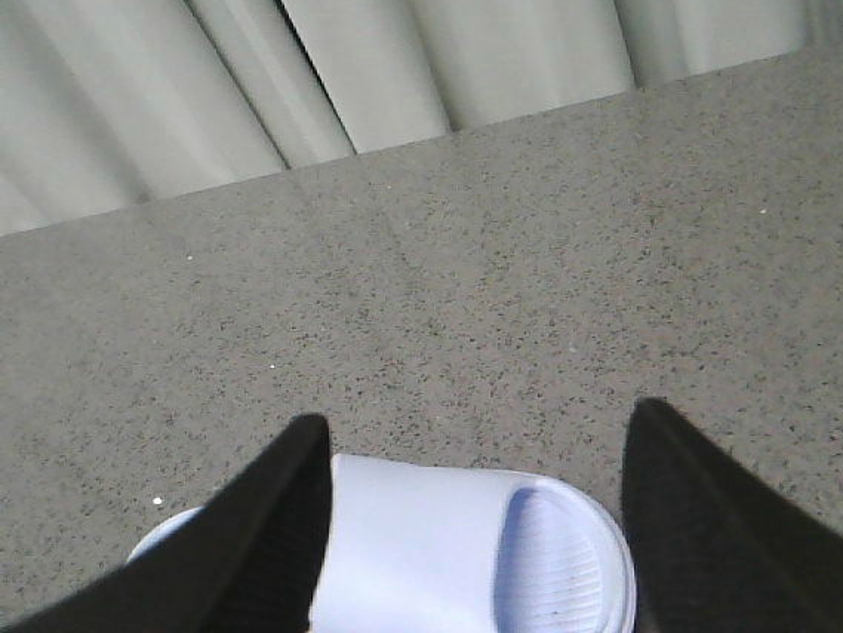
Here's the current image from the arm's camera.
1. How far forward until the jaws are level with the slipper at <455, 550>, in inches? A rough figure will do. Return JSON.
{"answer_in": 5}
